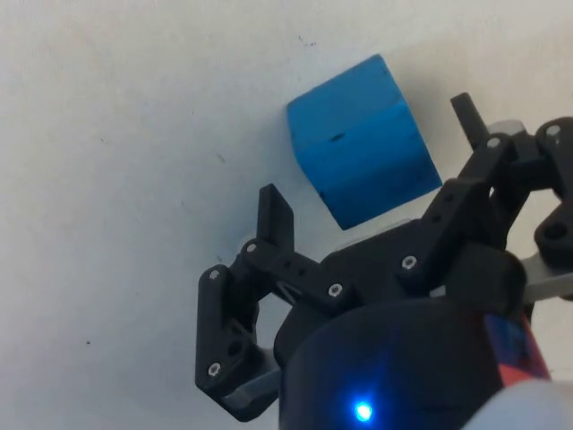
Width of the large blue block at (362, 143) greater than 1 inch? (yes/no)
Yes
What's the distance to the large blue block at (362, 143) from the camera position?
Roughly 8.7 inches
